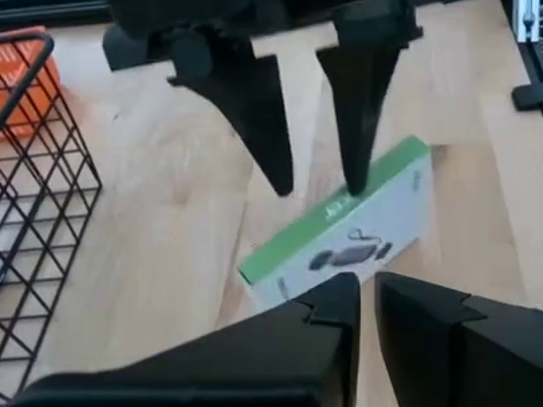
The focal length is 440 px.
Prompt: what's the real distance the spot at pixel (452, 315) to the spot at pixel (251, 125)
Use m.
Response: 0.178 m

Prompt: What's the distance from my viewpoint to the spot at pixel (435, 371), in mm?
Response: 60 mm

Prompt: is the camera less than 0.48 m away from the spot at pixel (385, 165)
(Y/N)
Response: Y

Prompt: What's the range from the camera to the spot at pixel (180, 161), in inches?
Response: 15.1 in

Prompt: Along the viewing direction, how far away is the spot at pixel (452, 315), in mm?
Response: 63 mm

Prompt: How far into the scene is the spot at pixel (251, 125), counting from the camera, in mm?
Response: 227 mm

